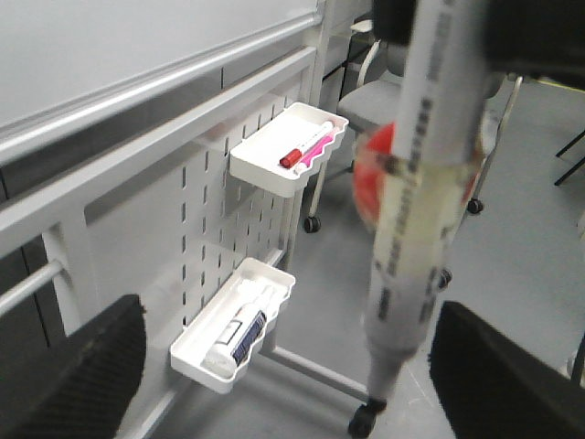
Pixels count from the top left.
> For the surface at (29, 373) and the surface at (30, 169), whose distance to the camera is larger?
surface at (30, 169)
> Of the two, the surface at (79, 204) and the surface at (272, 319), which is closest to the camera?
surface at (79, 204)
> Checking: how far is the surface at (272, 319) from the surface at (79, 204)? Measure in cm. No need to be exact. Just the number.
37
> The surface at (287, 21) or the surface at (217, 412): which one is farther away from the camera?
surface at (217, 412)
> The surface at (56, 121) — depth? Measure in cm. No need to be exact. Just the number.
26
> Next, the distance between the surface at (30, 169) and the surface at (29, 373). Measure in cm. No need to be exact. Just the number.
23
